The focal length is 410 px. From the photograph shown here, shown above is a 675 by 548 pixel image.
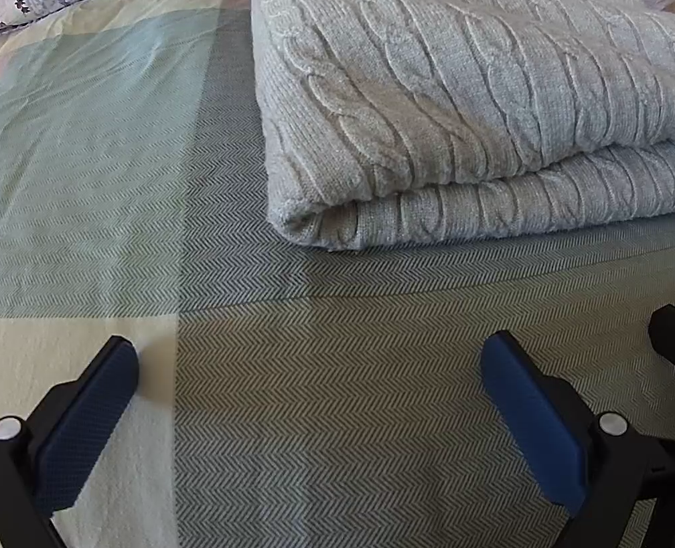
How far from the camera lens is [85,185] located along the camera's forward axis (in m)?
0.147

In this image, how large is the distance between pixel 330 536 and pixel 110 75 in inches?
9.62

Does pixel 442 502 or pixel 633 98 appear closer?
pixel 442 502

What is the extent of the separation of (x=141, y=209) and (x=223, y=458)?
0.310ft

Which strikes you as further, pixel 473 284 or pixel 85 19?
pixel 85 19

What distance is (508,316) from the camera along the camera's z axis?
4.86 inches

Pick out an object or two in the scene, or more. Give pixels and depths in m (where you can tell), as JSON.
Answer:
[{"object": "patchwork sheet", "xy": [59, 165], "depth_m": 0.153}, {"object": "grey cable-knit sweater", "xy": [488, 98]}]

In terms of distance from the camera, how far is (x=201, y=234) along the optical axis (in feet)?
0.441

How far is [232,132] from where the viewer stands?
16.1 centimetres

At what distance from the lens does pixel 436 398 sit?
0.109 meters

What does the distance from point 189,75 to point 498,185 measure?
159mm

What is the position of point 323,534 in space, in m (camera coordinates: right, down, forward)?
(-0.003, 0.066, 0.089)

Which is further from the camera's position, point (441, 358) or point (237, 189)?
point (237, 189)

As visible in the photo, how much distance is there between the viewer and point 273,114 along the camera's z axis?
0.410 ft

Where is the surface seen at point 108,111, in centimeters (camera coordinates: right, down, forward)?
(-11.7, -8.0, 17.3)

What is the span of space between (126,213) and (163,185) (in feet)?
0.059

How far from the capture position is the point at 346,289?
0.127 meters

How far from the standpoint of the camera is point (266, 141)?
5.07 inches
